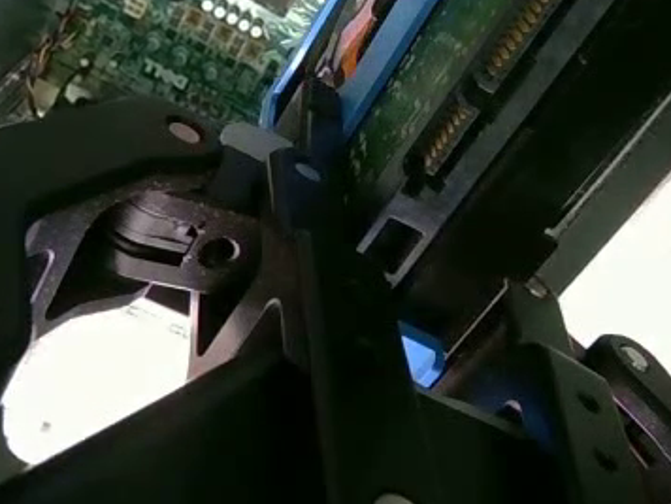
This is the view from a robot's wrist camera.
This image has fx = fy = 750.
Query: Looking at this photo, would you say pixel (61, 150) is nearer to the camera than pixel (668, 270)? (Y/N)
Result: Y
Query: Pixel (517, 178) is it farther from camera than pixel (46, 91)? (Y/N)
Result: N
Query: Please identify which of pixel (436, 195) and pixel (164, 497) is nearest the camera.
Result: pixel (164, 497)
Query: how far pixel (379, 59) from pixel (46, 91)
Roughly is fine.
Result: 33 centimeters
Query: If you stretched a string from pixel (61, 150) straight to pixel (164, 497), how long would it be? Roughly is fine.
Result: 5 centimeters
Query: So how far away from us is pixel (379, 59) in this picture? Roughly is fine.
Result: 15 centimeters
